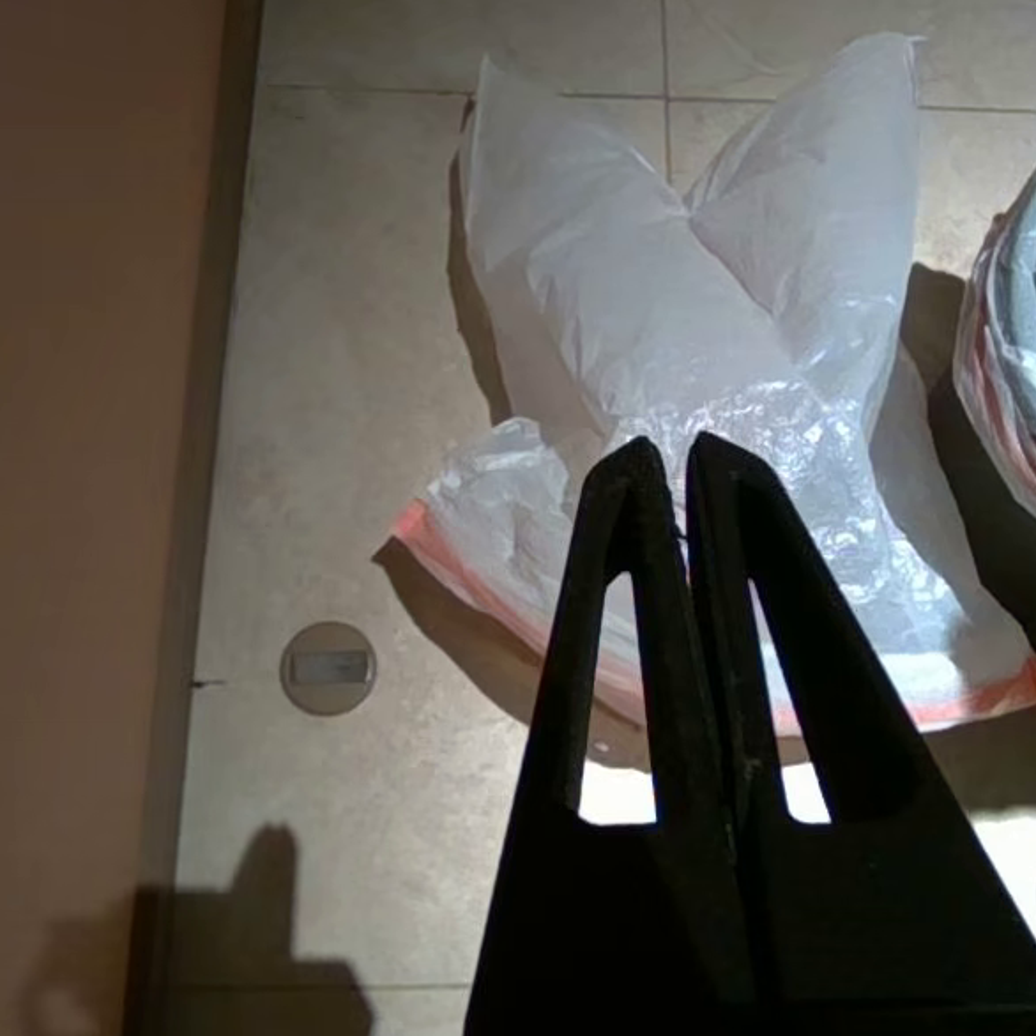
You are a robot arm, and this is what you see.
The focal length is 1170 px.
Can I get the width of the small round floor plate? Answer in cm.

6.2 cm.

Camera distance of the small round floor plate? Answer in cm.

76.7 cm.

Find the distance between the small round floor plate located at [326, 656] and the trash bag located at [693, 315]. Answer in cm.

32.6 cm.

